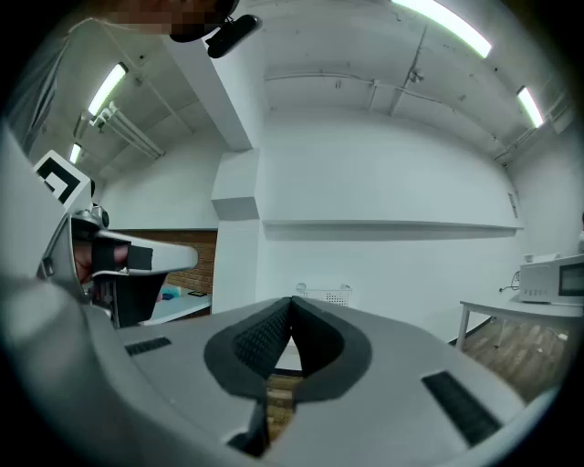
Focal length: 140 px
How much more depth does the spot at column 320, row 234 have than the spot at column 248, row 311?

From the camera, the spot at column 320, row 234 is more distant than the spot at column 248, row 311 by 110.6 centimeters.

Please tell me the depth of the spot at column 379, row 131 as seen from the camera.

From the viewpoint of this photo, the spot at column 379, row 131 is 117.8 centimeters away.

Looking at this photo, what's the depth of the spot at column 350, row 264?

By my estimate, the spot at column 350, row 264 is 109.5 centimeters from the camera.

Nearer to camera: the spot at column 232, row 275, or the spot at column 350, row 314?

Of the spot at column 232, row 275 and the spot at column 350, row 314, the one in front from the camera's view is the spot at column 350, row 314.

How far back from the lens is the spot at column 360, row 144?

The spot at column 360, row 144 has a depth from the camera of 116.3 centimeters.

